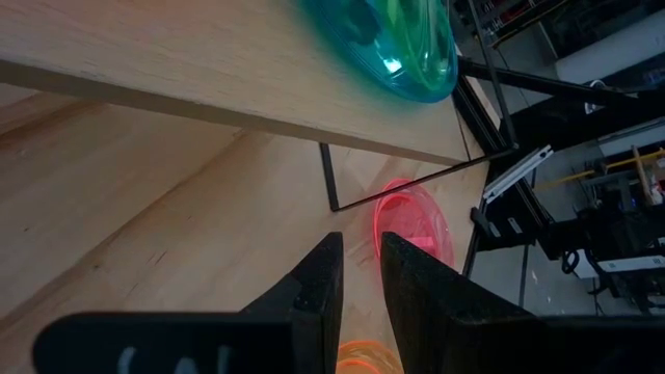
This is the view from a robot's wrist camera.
the point at 559,285 vs the point at 513,232, which is further away
=> In this photo, of the point at 559,285 and the point at 513,232, the more distant one is the point at 559,285.
Please tell me the depth of the point at 380,219 as seen from the camera.
=> The depth of the point at 380,219 is 0.40 meters.
need distance the point at 324,285 to the point at 131,15
=> The 3D distance between the point at 324,285 and the point at 131,15 comes to 0.10 meters.
Say the depth of the point at 542,49.
=> The point at 542,49 has a depth from the camera of 4.55 meters.
I need to know which of the point at 324,285 and the point at 131,15 is farther from the camera.
=> Of the point at 324,285 and the point at 131,15, the one farther from the camera is the point at 131,15.
Tell me if the point at 302,209 is nearer to the camera than 0.1 meters.
=> no
how far the point at 559,285 from the point at 302,209
=> The Euclidean distance from the point at 559,285 to the point at 302,209 measures 4.08 meters.
